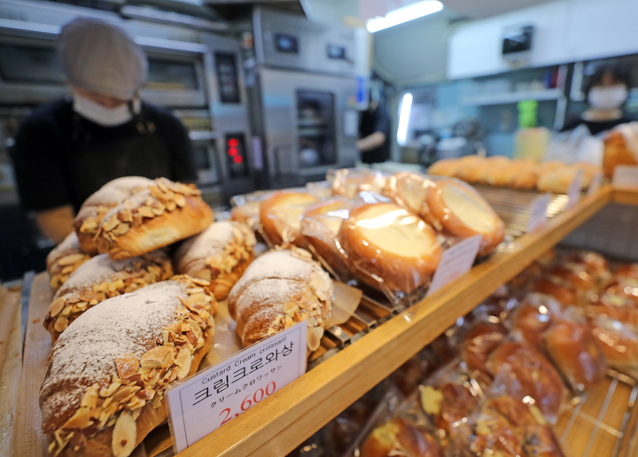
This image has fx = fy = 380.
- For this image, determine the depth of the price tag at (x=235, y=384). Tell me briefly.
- Around 10.1 inches.
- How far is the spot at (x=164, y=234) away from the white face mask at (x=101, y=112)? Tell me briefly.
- Straight line: 23.5 inches.
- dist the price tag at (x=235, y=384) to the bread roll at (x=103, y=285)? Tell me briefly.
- ~6.1 inches
